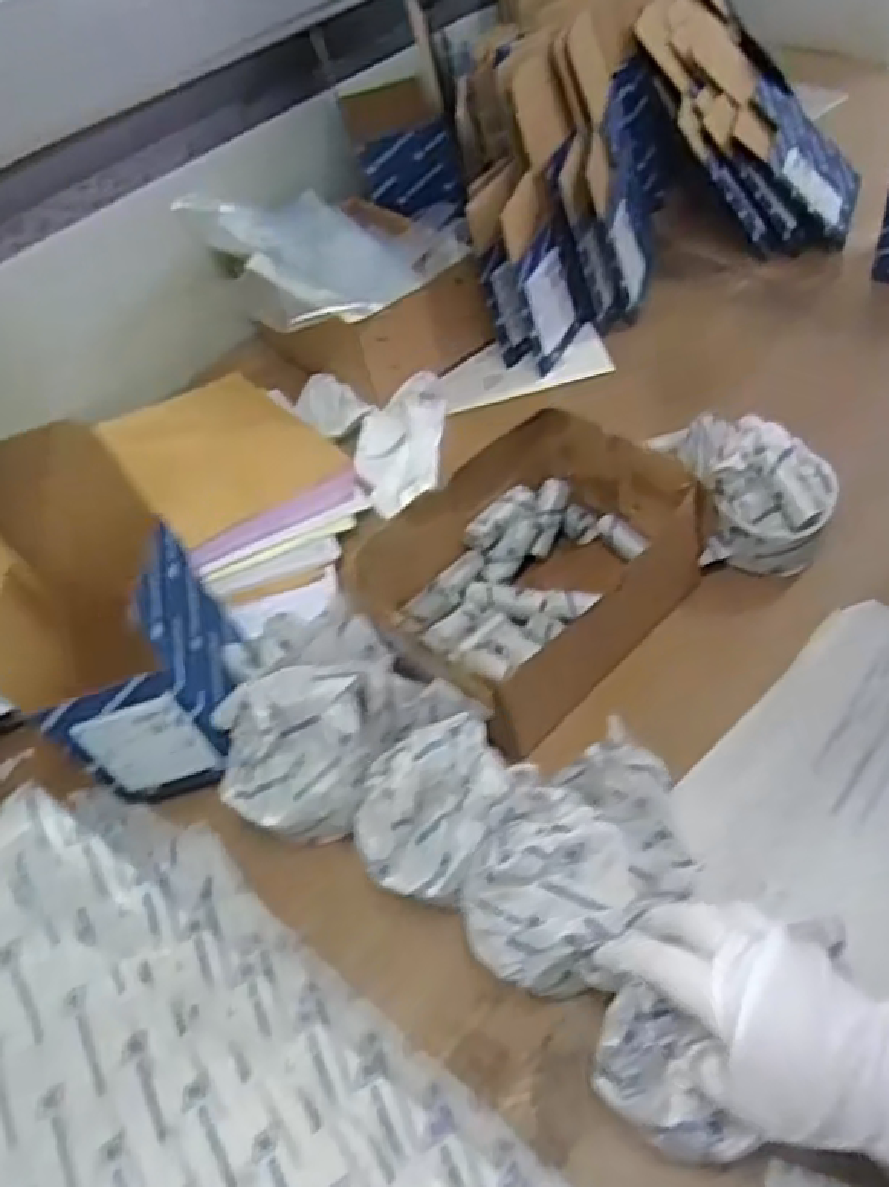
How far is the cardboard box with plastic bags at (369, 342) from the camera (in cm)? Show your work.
Edges: (344, 213), (489, 318)
Physical span ≈ 16.6 cm
Span in the image = √((489 - 344)² + (318 - 213)²) = 179 px
Focal length ≈ 980 px
Depth = focal length × physical span / span in the image = 980 × 16.6 / 179 = 90.9 cm
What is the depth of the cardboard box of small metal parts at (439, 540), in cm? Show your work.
Edges: (431, 675), (657, 452)
Physical span ≈ 22.4 cm
Span in the image = √((657 - 431)² + (675 - 452)²) = 317 px
Depth = focal length × physical span / span in the image = 980 × 22.4 / 317 = 69.2 cm
